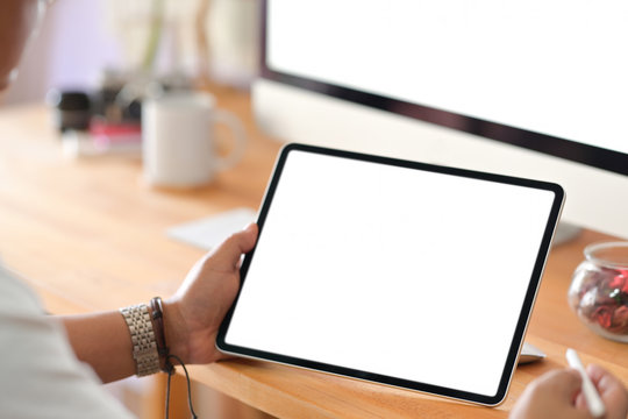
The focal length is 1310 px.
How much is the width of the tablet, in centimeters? approximately 28 centimeters
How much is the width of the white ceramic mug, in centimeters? approximately 13 centimeters
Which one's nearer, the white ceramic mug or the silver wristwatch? the silver wristwatch
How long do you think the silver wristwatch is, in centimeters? approximately 7 centimeters
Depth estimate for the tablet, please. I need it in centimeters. approximately 121 centimeters
